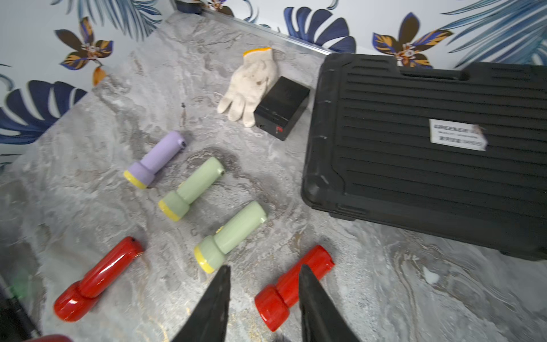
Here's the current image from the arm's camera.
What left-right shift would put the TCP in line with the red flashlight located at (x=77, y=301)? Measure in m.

It's 0.284 m left.

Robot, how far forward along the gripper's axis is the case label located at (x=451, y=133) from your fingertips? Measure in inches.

Around 8.1 in to go.

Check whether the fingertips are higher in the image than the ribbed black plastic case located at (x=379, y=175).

No.

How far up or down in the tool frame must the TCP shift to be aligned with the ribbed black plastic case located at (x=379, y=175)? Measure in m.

Move the gripper 0.038 m down.

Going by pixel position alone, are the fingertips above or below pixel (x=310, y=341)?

The fingertips appear above pixel (x=310, y=341) in the picture.

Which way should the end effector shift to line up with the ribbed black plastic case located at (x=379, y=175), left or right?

Looks like right.

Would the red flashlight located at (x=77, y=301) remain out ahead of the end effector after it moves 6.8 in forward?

No

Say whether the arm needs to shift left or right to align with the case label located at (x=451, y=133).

Easy: right.

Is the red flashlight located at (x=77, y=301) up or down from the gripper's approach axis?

Move down.

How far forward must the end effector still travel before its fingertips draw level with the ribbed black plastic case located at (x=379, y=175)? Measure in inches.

Something like 6.7 in.

